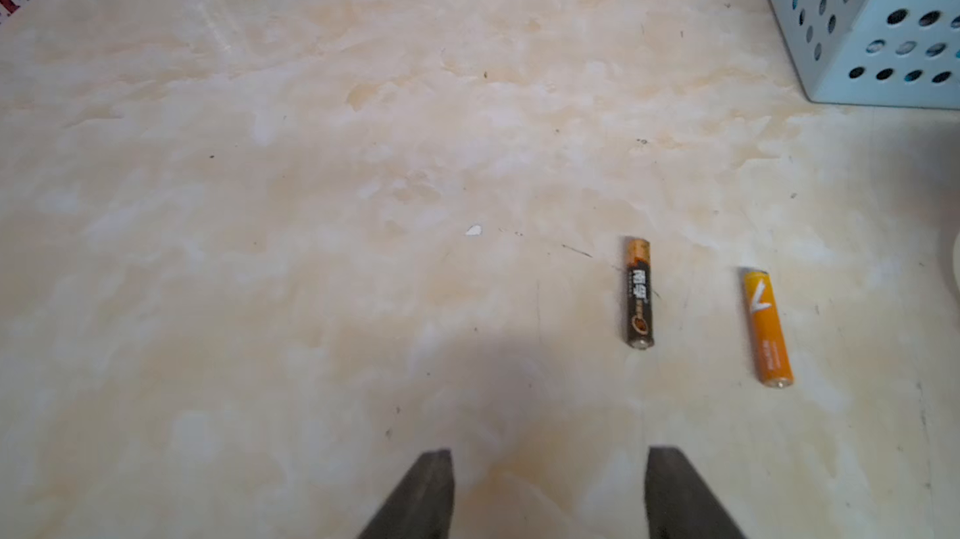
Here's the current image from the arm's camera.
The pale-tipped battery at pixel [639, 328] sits 17.2 centimeters from the camera.
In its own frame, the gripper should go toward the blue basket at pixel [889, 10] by 15.6 centimeters right and 7.7 centimeters up.
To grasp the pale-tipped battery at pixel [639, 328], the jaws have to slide right.
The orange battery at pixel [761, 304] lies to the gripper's right.
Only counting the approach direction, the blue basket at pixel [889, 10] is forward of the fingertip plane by 15.9 centimeters.
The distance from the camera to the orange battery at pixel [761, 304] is 17.9 centimeters.
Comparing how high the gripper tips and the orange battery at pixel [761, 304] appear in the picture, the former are lower.
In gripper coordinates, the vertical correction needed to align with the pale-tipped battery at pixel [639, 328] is 2.5 centimeters down.
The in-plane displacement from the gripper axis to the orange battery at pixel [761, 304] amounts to 8.7 centimeters right and 2.1 centimeters down.
